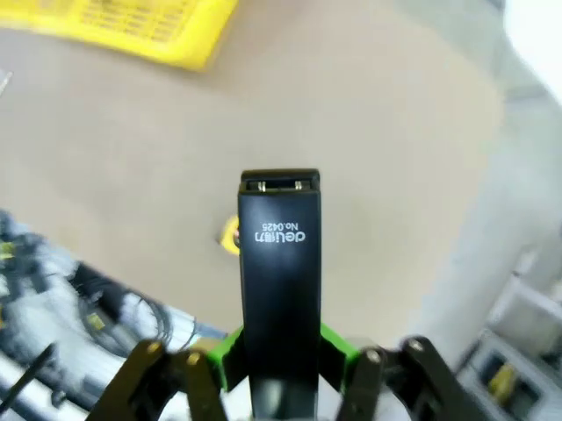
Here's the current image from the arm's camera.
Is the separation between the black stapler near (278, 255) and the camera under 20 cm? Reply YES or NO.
YES

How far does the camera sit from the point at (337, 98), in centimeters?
43.9 cm

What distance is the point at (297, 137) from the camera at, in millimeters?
448 mm

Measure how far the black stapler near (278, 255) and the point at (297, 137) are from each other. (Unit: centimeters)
37.1 cm

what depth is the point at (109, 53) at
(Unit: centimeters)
40.5 cm

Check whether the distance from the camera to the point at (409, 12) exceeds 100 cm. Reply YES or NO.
NO

